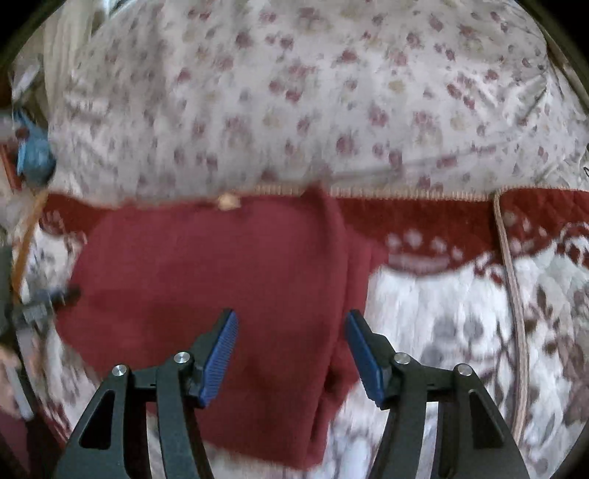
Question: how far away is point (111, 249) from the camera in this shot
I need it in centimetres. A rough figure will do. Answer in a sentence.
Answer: That's 24 centimeters.

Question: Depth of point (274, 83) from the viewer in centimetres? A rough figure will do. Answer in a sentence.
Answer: That's 25 centimeters.

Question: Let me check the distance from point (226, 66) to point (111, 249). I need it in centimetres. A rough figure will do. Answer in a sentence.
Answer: It's about 31 centimeters.

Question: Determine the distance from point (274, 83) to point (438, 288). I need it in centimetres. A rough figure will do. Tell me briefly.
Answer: Looks like 32 centimeters.

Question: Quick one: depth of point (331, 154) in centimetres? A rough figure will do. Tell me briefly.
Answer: Roughly 27 centimeters from the viewpoint.

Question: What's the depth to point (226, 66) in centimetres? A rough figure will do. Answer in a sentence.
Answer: Its depth is about 24 centimeters.

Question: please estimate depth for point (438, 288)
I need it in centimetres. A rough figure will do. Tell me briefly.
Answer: Around 18 centimeters.

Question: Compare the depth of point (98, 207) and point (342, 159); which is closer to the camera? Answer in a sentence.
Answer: The nearer one is point (342, 159).

